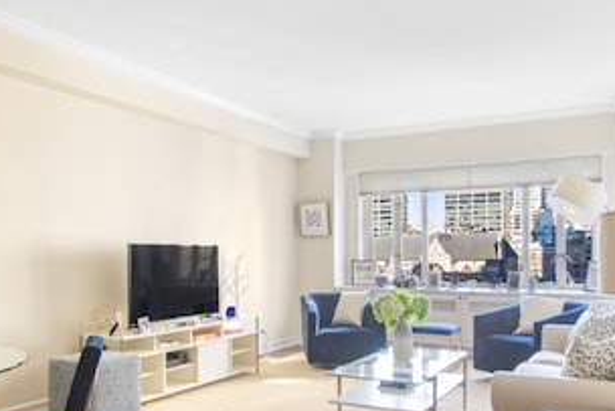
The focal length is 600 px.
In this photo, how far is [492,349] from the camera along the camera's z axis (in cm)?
542

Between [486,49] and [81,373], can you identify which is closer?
[81,373]

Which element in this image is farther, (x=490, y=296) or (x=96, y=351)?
(x=490, y=296)

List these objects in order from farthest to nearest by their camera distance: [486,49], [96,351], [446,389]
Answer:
[486,49] → [446,389] → [96,351]

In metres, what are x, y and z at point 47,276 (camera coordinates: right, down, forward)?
(-1.93, 0.53, 4.43)

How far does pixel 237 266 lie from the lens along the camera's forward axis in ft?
21.5

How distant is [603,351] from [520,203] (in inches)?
166

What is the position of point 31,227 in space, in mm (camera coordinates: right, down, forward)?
(-2002, 169, 4351)

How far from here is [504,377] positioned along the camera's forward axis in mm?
2725

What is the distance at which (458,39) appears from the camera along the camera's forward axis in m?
4.59

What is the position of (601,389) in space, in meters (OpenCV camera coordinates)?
(1.24, 0.78, 2.52)

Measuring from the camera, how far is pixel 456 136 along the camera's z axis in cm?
716

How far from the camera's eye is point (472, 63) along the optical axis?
516 cm

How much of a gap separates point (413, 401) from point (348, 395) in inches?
16.7

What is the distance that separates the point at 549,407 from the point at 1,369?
2230 millimetres

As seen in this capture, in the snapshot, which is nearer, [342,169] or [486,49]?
[486,49]

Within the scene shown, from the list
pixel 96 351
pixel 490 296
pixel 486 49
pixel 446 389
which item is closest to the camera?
pixel 96 351

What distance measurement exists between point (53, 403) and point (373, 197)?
4.81m

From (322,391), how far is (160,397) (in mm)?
1353

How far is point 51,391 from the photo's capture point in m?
3.86

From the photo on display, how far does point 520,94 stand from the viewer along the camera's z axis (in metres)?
6.11

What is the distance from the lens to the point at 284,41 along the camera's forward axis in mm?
4574

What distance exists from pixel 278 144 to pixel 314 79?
1719mm
